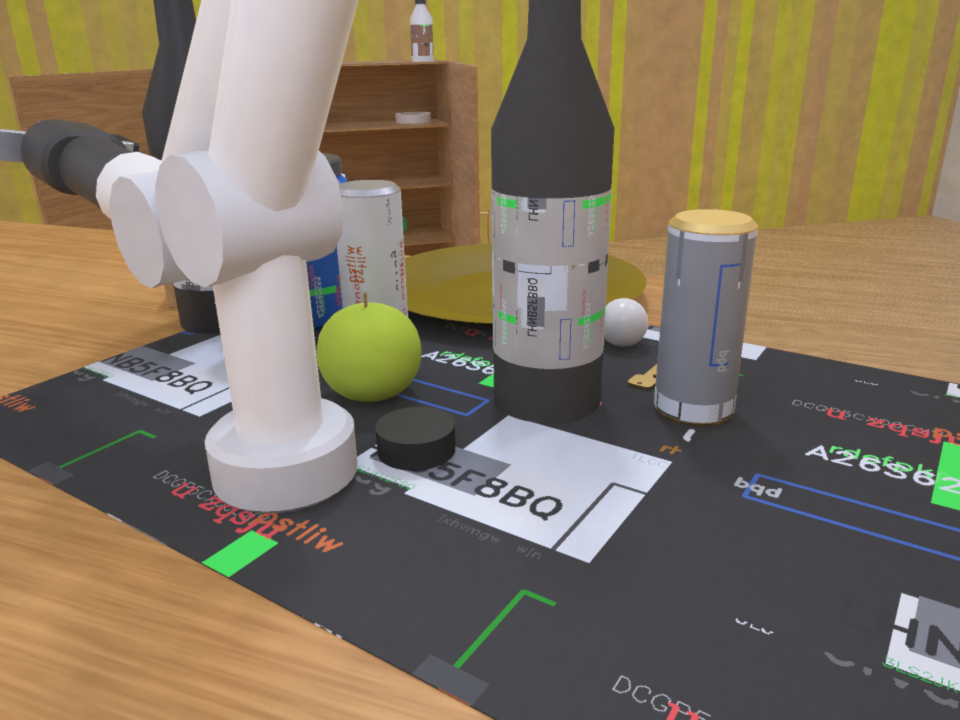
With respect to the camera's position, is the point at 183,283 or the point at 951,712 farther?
the point at 183,283

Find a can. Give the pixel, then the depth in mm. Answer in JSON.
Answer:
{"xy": [372, 244], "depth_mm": 584}

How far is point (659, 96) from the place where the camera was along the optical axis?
3396mm

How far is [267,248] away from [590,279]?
0.20 meters

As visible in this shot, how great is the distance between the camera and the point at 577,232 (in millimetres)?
460

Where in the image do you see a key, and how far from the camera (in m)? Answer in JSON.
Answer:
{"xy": [644, 380], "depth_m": 0.561}

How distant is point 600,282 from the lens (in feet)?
1.59

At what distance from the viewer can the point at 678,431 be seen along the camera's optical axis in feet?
1.62

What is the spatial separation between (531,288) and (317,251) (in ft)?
0.46

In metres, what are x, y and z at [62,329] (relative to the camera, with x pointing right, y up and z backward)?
(-0.382, 0.028, -0.695)

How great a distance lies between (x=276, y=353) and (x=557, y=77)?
0.728 feet

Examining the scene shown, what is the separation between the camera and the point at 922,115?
376.1cm

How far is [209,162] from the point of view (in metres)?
0.35

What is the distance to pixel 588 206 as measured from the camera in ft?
1.50

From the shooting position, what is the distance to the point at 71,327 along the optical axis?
0.70 meters

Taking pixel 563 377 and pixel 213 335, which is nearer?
pixel 563 377

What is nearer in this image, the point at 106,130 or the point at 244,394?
the point at 244,394

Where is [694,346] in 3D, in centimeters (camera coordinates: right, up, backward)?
(13.4, 0.8, -47.6)

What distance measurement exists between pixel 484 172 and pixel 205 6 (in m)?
3.08
